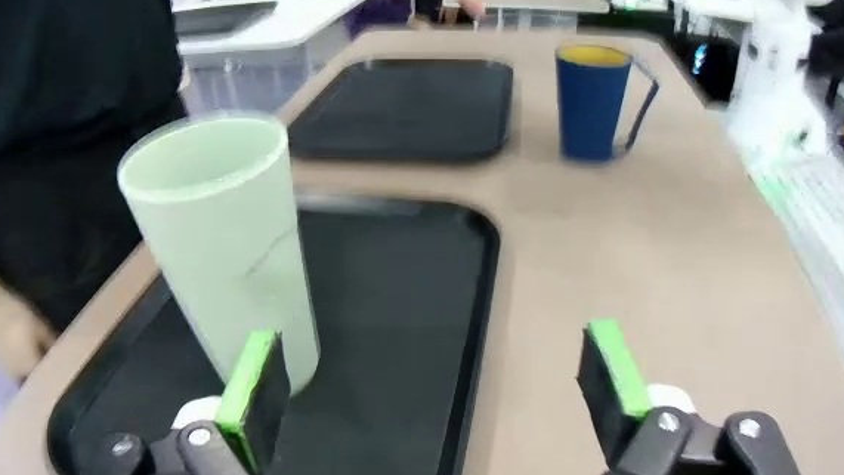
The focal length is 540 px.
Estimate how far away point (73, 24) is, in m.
0.40
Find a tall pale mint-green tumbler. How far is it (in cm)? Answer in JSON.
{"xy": [235, 199], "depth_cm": 22.5}
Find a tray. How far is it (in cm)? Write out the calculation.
Position in the image: (386, 110)
Edge pixels: (308, 107), (509, 113)
Apparent span = sqrt((509 - 308)^2 + (113 - 107)^2) = 201 px
Actual span: about 26.1 cm
Depth = focal length * actual span / apparent span = 540 * 26.1 / 201 = 70.1 cm
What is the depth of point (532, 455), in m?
0.27
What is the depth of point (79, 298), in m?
0.47
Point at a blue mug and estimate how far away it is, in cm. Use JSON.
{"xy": [590, 70], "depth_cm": 47.8}
